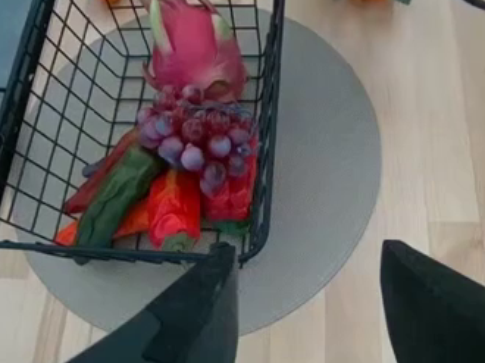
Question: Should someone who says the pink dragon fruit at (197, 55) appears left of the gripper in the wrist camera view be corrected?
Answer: no

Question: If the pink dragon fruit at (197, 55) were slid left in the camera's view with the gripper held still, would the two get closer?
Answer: no

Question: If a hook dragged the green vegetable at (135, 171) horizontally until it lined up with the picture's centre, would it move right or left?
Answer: right

